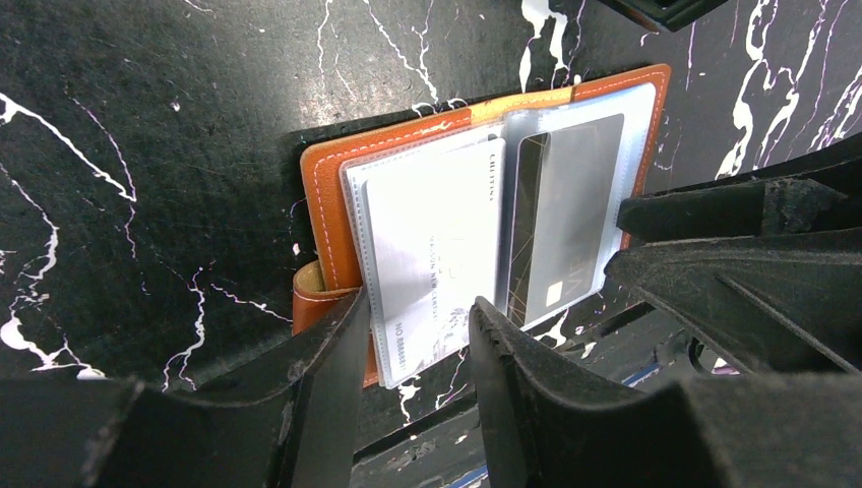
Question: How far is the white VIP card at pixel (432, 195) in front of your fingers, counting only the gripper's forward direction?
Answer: 0.9 inches

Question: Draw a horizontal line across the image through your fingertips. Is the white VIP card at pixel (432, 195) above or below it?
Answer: above

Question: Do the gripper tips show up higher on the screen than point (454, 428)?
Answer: yes

